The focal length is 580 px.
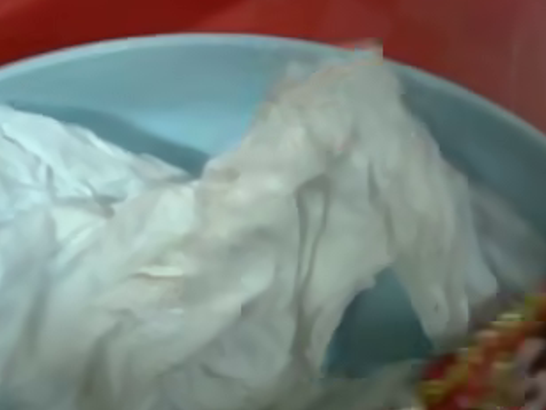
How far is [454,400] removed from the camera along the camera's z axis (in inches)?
3.08

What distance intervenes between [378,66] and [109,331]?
5.5cm

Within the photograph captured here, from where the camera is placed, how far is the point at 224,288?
0.080m

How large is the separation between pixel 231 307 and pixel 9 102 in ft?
0.142

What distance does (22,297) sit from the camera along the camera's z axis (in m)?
0.080

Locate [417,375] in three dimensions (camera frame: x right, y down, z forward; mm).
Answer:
(20, 24, 81)

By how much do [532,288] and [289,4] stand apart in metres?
0.063

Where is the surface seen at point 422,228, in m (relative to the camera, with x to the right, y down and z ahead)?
(0.022, 0.004, 0.088)

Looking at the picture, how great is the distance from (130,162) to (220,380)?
1.38 inches

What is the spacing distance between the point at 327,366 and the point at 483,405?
0.025 meters

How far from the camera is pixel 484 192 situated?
0.095 meters

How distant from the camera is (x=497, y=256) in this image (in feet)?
0.309

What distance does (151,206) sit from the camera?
0.082 m

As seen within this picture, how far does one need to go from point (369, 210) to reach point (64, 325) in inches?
1.88

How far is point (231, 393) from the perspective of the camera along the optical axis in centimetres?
8.1

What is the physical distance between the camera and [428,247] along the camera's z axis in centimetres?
8.8

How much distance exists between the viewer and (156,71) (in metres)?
0.085

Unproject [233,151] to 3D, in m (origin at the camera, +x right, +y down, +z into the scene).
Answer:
(-0.006, -0.008, 0.085)
